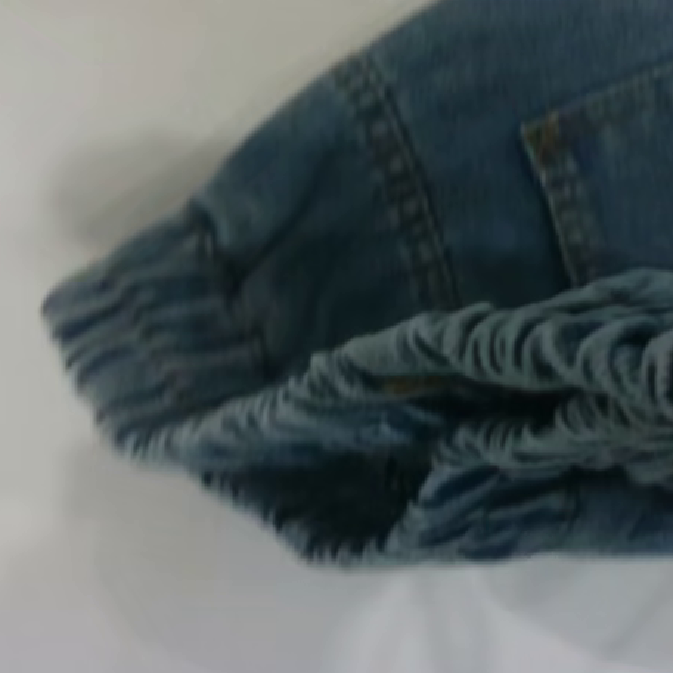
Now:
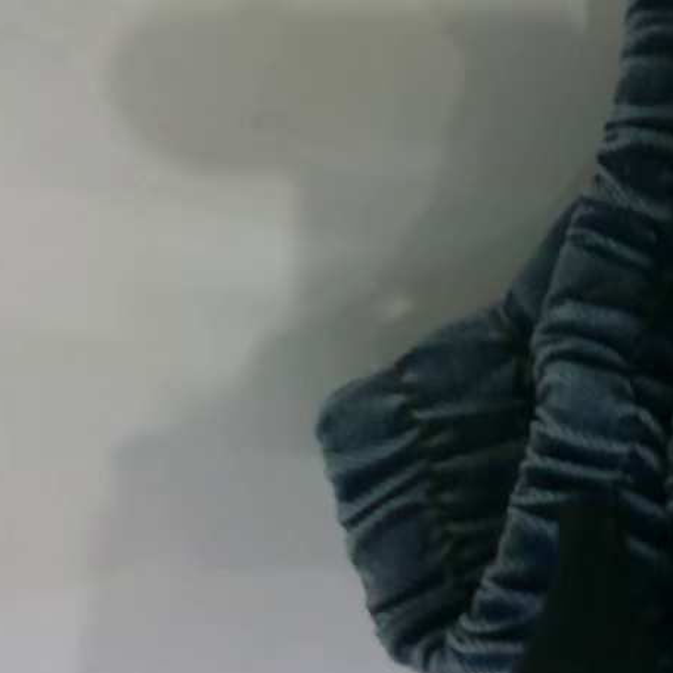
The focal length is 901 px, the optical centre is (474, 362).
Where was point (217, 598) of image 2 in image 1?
out of view
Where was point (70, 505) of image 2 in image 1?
out of view
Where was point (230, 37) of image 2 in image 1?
out of view
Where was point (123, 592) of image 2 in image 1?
out of view
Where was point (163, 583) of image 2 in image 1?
out of view
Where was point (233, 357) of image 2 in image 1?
out of view
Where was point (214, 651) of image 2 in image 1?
out of view
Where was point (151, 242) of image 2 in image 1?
out of view
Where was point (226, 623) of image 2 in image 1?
out of view
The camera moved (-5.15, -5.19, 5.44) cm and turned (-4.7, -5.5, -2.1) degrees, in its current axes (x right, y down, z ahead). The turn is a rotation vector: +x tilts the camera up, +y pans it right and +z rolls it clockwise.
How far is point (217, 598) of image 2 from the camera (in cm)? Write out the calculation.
Match in image 1: out of view, so can't triangulate
Depth ≈ 18.9 cm
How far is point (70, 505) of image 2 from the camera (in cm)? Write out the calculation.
Match in image 1: out of view, so can't triangulate
Depth ≈ 18.0 cm
